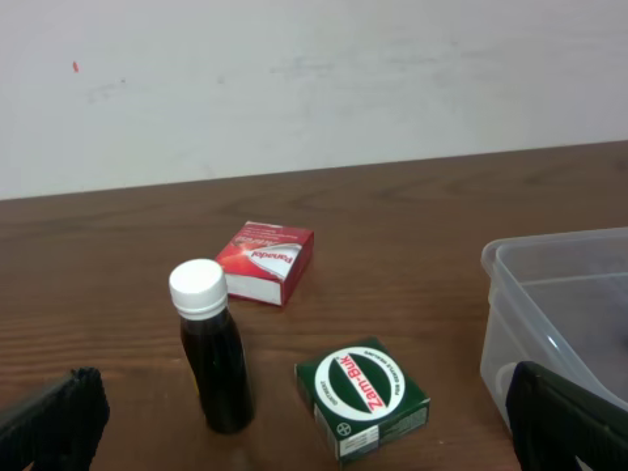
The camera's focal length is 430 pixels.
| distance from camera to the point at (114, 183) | 59.4 centimeters |
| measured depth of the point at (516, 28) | 54.2 centimeters |
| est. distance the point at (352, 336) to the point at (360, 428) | 10.0 centimeters |
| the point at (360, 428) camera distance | 23.9 centimeters |
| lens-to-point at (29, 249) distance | 47.0 centimeters |
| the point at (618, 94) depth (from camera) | 60.4 centimeters |
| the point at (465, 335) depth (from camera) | 33.2 centimeters |
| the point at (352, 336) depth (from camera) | 33.5 centimeters |
